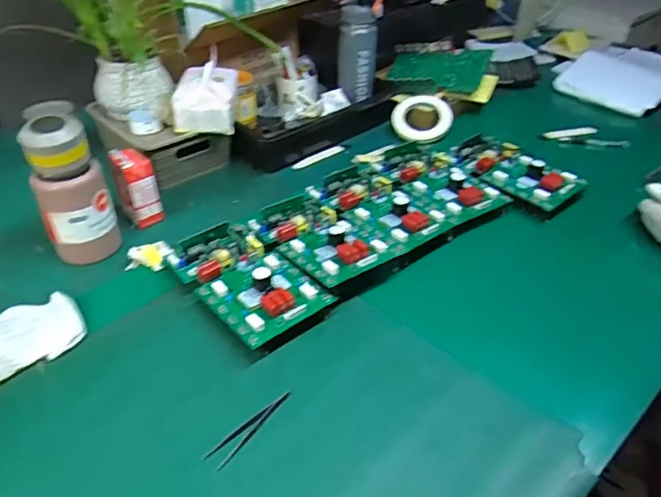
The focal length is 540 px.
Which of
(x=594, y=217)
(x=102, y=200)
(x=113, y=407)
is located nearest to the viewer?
(x=113, y=407)

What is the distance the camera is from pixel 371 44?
1.026 meters

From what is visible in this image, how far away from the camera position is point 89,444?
0.549 meters

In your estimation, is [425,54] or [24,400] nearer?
[24,400]

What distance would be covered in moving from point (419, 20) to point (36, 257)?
1008mm

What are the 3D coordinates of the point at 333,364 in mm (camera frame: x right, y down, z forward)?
(3, 127, 590)

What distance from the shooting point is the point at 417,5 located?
4.206ft

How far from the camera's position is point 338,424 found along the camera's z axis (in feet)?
1.770

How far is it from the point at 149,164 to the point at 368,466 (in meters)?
0.537

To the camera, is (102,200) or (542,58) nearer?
(102,200)

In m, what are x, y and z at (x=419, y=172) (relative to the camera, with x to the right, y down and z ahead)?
(0.147, -0.125, 0.891)

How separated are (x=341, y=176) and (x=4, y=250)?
51.9 centimetres

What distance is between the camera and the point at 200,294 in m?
0.684

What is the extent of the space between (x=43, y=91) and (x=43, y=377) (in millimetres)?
762

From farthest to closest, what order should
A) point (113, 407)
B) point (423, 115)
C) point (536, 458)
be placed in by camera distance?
point (423, 115) → point (113, 407) → point (536, 458)

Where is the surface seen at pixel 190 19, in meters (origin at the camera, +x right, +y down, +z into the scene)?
(-0.290, -0.476, 1.119)

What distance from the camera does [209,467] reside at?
1.772 ft

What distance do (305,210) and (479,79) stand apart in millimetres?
536

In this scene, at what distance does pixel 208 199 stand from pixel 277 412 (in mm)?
465

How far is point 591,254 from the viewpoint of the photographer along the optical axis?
34.69 inches

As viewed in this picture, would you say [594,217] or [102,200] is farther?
[594,217]

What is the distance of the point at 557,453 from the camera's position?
21.20 inches

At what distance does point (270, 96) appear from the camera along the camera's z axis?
113.6 centimetres
